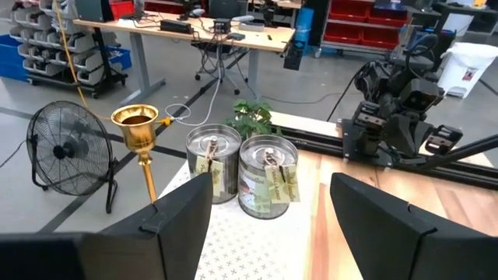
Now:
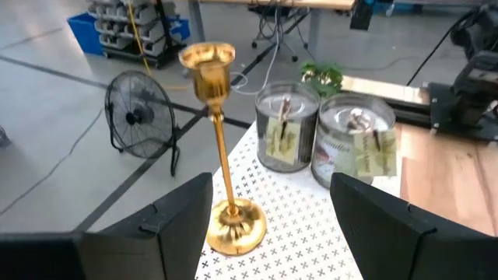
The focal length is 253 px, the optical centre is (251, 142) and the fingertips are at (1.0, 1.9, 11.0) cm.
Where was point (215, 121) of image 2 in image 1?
[143, 165]
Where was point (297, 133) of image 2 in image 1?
[221, 169]
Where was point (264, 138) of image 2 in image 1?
[195, 174]
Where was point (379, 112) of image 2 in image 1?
[287, 150]
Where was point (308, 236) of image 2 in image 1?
[238, 257]
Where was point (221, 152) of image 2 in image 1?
[150, 191]
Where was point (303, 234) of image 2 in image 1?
[234, 255]
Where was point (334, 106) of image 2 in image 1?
[253, 145]
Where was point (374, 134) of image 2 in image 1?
[280, 169]
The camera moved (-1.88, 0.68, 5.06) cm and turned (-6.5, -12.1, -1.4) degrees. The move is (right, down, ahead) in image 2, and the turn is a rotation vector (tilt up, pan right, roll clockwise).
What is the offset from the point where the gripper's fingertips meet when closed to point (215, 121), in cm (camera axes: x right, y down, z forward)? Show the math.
In image 1: (143, 165)
Lens distortion: small
Without the rotation = (143, 165) rotated by (6.5, 12.1, 1.4) degrees = (202, 134)
Parallax in x = 202 − 215 = -13 px
Pixels from centre = 202 − 251 = -49 px
Depth = (focal length × move right − pixels from centre × move ahead) ÷ parallax = (253 × (-1.88) − (-49) × 5.06) ÷ (-13) = (-475.64 − (-247.94)) ÷ (-13) = -227.7 ÷ (-13) = 17.5 cm
Right of the camera = (x − centre x) × depth ÷ focal length = (215 − 251) × 17.5 ÷ 253 = -2.5 cm
Down from the camera = (y − centre y) × depth ÷ focal length = (121 − 142) × 17.5 ÷ 253 = -1.5 cm
From the fingertips = (right, down, depth) − fingertips = (-2.5, -1.5, 17.5) − (1.0, 1.9, 11.0) = (-3.5, -3.4, 6.5) cm
Would the fingertips close on that exact spot? no
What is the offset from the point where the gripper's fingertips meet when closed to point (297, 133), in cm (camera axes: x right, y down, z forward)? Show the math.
In image 1: (221, 169)
Lens distortion: small
Without the rotation = (221, 169) rotated by (6.5, 12.1, 1.4) degrees = (274, 140)
Parallax in x = 274 − 297 = -23 px
Pixels from centre = 274 − 251 = 23 px
Depth = (focal length × move right − pixels from centre × move ahead) ÷ parallax = (253 × (-1.88) − 23 × 5.06) ÷ (-23) = (-475.64 − 116.38) ÷ (-23) = -592.02 ÷ (-23) = 25.7 cm
Right of the camera = (x − centre x) × depth ÷ focal length = (297 − 251) × 25.7 ÷ 253 = 4.7 cm
Down from the camera = (y − centre y) × depth ÷ focal length = (133 − 142) × 25.7 ÷ 253 = -0.9 cm
From the fingertips = (right, down, depth) − fingertips = (4.7, -0.9, 25.7) − (1.0, 1.9, 11.0) = (3.7, -2.8, 14.7) cm
Would the fingertips close on that exact spot? no
